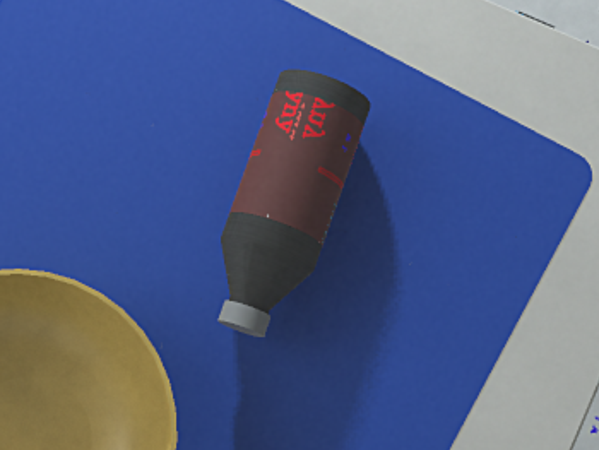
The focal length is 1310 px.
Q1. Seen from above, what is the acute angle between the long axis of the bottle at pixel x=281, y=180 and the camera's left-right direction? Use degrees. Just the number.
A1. 71

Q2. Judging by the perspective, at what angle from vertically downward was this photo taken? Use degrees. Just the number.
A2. 13

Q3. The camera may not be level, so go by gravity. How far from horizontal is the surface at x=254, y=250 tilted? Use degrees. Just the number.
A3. 30

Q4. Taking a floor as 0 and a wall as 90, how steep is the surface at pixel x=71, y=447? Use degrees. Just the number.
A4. 0

